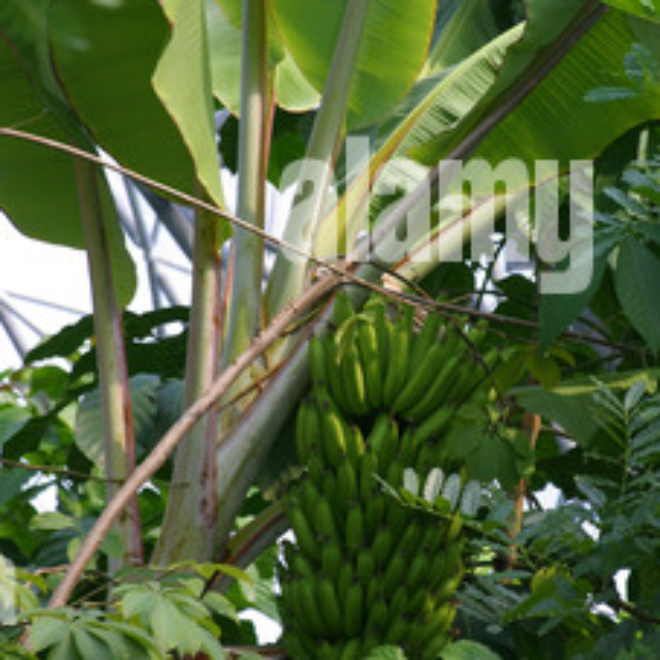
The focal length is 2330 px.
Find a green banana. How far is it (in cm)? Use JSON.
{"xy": [396, 359], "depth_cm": 422.9}
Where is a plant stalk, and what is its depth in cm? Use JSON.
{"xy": [109, 356], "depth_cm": 474.0}
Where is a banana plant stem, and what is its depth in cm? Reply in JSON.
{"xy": [251, 164], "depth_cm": 477.9}
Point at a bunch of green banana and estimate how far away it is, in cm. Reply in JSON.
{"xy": [361, 481], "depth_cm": 419.0}
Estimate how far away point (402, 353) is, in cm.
423.6
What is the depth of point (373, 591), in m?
4.167
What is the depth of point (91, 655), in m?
3.471
